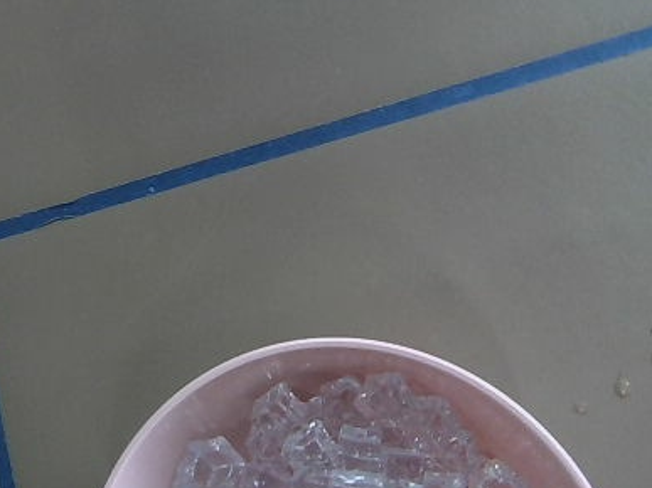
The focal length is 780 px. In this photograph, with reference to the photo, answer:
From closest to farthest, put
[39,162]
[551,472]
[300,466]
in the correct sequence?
[551,472] → [300,466] → [39,162]

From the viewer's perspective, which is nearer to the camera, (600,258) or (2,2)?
(600,258)

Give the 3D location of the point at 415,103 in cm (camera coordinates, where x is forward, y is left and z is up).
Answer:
(39.9, -4.5, 7.2)

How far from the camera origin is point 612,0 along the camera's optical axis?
0.392 meters

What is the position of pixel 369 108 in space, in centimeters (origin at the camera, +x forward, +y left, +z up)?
(40.1, -2.3, 7.0)

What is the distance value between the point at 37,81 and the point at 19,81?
0.037ft

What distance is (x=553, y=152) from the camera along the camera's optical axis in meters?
0.392

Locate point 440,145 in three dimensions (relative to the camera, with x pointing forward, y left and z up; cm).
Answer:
(39.7, -5.7, 5.0)

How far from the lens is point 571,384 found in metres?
0.387

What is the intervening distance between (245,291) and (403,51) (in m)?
0.149

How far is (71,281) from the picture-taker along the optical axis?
0.412 meters

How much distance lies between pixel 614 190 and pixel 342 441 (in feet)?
0.580

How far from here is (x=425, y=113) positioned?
39.8 centimetres

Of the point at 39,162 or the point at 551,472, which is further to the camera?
the point at 39,162

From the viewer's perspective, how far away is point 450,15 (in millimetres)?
399

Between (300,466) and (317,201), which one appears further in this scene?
(317,201)

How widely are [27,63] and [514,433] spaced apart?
314 millimetres

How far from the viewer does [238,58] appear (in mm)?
409

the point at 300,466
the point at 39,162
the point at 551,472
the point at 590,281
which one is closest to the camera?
the point at 551,472

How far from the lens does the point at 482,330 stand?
392 millimetres

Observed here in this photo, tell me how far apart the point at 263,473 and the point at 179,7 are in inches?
9.61

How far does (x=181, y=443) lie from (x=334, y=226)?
0.429ft

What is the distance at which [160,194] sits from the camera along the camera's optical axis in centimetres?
41.0
